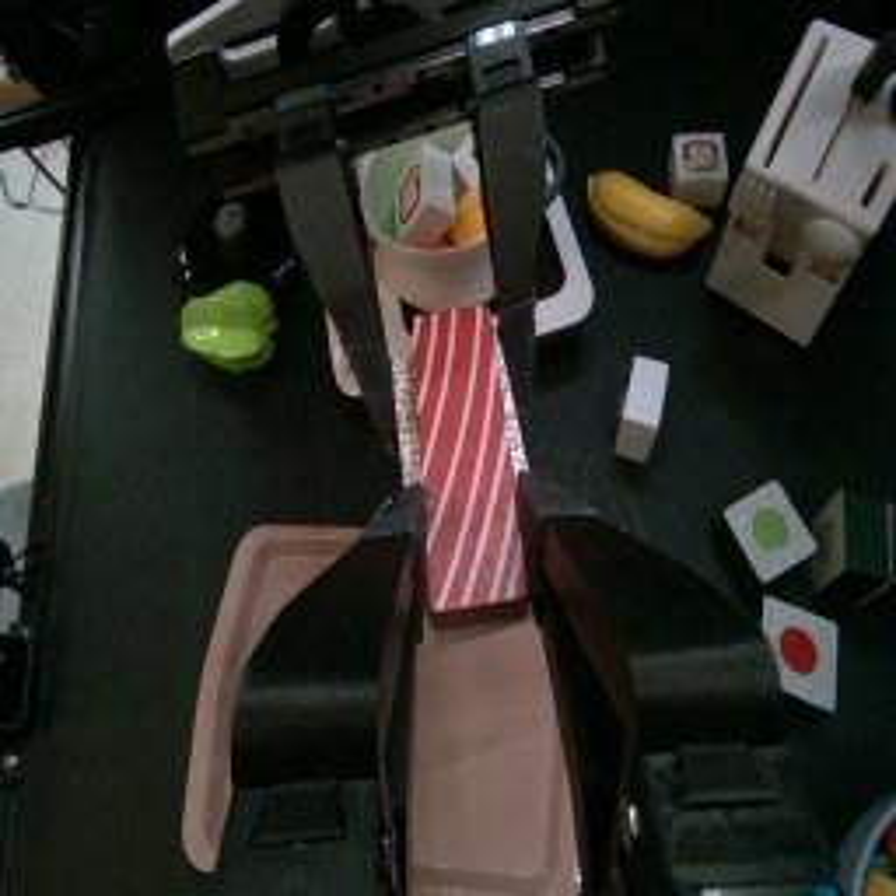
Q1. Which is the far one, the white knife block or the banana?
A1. I think the banana.

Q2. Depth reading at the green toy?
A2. Roughly 43 centimetres from the viewpoint.

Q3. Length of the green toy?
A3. Roughly 7 centimetres at its longest.

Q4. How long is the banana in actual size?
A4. 9 centimetres.

